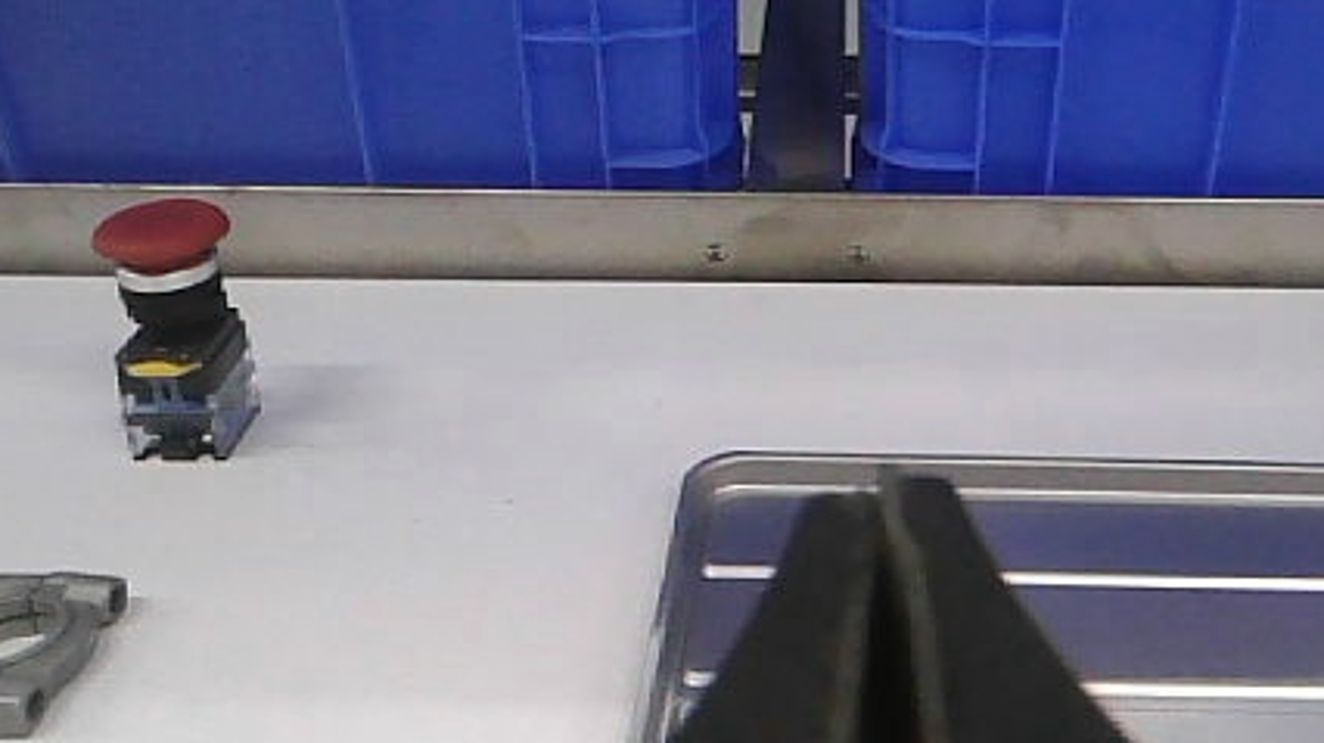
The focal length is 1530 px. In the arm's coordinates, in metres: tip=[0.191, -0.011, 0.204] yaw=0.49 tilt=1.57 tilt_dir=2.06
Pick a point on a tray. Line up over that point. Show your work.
Tray: at (1266, 629)
Where the gripper would land: below the image
Gap right in the image ≈ 0.111 m
Gap up in the image ≈ 0.248 m
Image right, in the arm's axes = (cos(yaw), sin(yaw)) = (cos(0.49), sin(0.49)) = (0.882, 0.471)
Image up, in the arm's axes = (-sin(yaw), cos(yaw)) = (-0.471, 0.882)
Move = gap right · image right + gap up · image up = 0.111 · (0.882, 0.471) + 0.248 · (-0.471, 0.882) = (-0.019, 0.271) m
New position = tip + move = (0.191, -0.011) + (-0.019, 0.271) = (0.172, 0.260) m
Length of the move = √((-0.019)² + 0.271²) = 0.272 m
Lined up to begin with (within 0.02 m)? 0.272 ≥ 0.02, so no
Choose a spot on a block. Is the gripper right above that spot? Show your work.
Block: at (1, 645)
Where the gripper would land: below the image
Gap right in the image ≈ -0.223 m
Gap up in the image ≈ 0.237 m
Image right, in the arm's axes = (cos(yaw), sin(yaw)) = (cos(0.49), sin(0.49)) = (0.882, 0.471)
Image up, in the arm's axes = (-sin(yaw), cos(yaw)) = (-0.471, 0.882)
Move = gap right · image right + gap up · image up = -0.223 · (0.882, 0.471) + 0.237 · (-0.471, 0.882) = (-0.308, 0.104) m
New position = tip + move = (0.191, -0.011) + (-0.308, 0.104) = (-0.117, 0.093) m
Length of the move = √((-0.308)² + 0.104²) = 0.325 m
Lined up (within 0.02 m)? 0.325 ≥ 0.02, so no
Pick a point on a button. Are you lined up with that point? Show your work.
Button: at (166, 324)
Where the gripper would land: below the image
Gap right in the image ≈ -0.210 m
Gap up in the image ≈ 0.326 m
Image right, in the arm's axes = (cos(yaw), sin(yaw)) = (cos(0.49), sin(0.49)) = (0.882, 0.471)
Image up, in the arm's axes = (-sin(yaw), cos(yaw)) = (-0.471, 0.882)
Move = gap right · image right + gap up · image up = -0.210 · (0.882, 0.471) + 0.326 · (-0.471, 0.882) = (-0.339, 0.189) m
New position = tip + move = (0.191, -0.011) + (-0.339, 0.189) = (-0.148, 0.178) m
Length of the move = √((-0.339)² + 0.189²) = 0.388 m
Lined up (within 0.02 m)? 0.388 ≥ 0.02, so no
